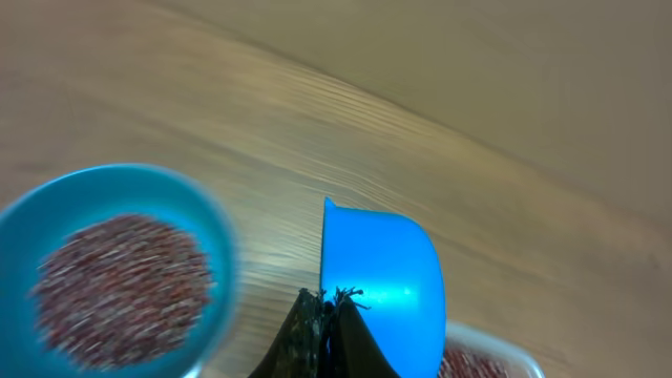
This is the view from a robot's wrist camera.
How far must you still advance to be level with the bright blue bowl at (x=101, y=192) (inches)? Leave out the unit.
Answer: 6.7
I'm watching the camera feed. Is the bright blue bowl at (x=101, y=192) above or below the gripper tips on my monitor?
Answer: above
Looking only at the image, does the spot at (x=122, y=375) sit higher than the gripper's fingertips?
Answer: no
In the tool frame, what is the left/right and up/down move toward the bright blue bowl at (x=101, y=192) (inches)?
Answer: left: 7.3, down: 1.8
